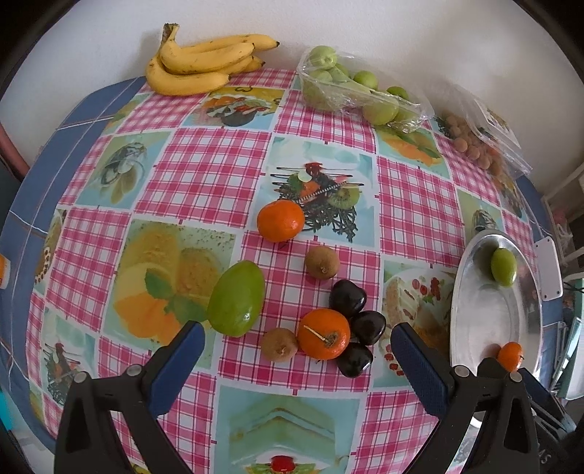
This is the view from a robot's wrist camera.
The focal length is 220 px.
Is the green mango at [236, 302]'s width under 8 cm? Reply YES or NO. YES
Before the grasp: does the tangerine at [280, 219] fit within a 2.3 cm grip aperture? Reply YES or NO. NO
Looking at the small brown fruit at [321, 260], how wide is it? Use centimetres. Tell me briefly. For the small brown fruit at [321, 260], the width is 2.6 cm.
